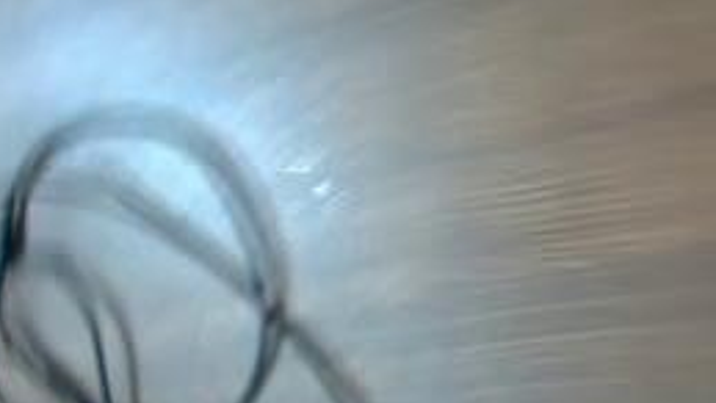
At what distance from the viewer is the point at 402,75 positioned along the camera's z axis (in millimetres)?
346

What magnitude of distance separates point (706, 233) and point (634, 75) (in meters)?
0.060

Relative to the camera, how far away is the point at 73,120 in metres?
0.419

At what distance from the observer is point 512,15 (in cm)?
32.4

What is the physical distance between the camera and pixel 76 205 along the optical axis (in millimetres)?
429

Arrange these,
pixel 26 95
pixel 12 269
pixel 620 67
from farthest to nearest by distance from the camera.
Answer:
pixel 12 269
pixel 26 95
pixel 620 67

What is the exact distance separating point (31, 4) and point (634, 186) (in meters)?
0.281

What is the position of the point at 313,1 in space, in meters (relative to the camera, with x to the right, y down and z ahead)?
(-0.017, -0.079, 0.356)

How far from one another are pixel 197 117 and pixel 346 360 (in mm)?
123

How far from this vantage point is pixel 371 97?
13.91 inches

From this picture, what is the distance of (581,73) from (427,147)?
65 mm

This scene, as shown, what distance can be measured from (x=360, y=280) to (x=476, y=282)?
50mm

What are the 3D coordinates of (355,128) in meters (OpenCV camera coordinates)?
(-0.001, -0.029, 0.359)

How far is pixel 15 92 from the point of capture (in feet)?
1.413

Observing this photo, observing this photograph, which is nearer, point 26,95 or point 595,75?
point 595,75

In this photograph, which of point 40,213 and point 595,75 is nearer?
point 595,75

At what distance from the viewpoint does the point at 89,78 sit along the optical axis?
41.0 cm

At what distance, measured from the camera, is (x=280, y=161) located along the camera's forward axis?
1.234 ft

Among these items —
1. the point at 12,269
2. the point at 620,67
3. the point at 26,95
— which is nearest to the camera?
the point at 620,67

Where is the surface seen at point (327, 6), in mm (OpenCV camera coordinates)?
(-12, -76, 353)

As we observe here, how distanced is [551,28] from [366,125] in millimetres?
81

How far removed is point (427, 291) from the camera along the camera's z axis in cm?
35.9
